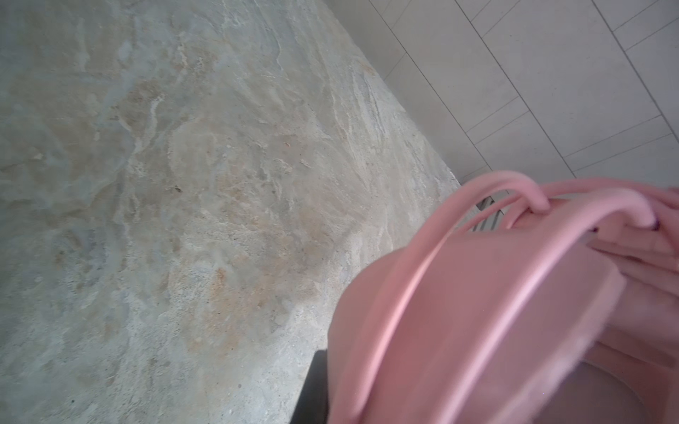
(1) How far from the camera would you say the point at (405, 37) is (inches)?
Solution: 22.1
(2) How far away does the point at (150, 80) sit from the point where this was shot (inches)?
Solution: 12.8
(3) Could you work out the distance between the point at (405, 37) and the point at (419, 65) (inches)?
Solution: 2.7
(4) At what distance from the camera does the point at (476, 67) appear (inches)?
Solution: 20.3
